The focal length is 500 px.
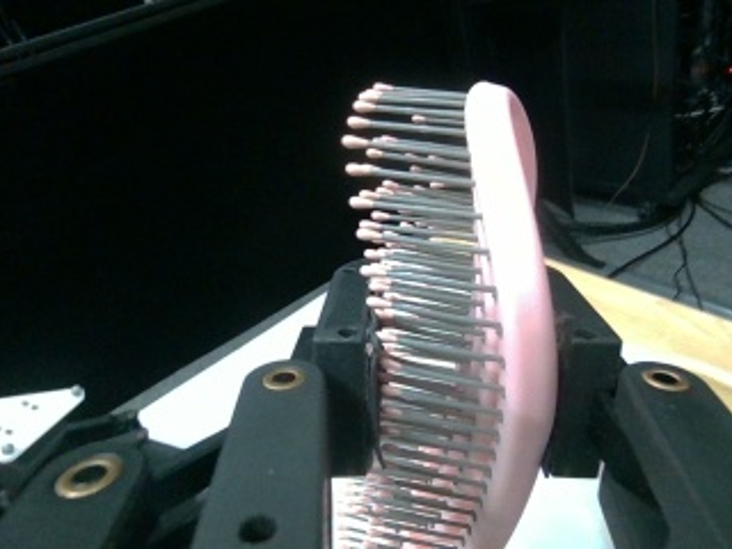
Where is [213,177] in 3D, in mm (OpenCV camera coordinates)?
(-347, -223, 1163)

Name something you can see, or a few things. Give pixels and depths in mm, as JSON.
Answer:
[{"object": "bristles", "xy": [415, 284], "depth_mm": 87}]

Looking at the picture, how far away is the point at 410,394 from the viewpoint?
0.271 ft

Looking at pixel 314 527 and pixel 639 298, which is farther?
pixel 639 298

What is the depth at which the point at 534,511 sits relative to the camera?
33.9 cm

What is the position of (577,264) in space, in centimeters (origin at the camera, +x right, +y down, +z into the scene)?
(65.1, -3.2, 149.2)

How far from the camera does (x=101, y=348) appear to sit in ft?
3.711

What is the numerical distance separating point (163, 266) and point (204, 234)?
11.7cm

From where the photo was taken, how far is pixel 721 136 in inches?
61.76

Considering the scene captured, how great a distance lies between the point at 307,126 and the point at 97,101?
464 millimetres

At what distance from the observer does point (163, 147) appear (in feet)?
3.546

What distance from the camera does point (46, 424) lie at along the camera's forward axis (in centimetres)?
33.4

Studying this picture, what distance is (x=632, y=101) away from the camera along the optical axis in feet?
4.365

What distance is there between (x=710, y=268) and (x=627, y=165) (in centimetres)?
38.1

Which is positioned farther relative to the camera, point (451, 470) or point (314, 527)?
point (451, 470)

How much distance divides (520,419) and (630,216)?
173.4cm

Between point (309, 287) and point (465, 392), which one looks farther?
point (309, 287)

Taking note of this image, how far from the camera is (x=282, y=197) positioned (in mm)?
1283
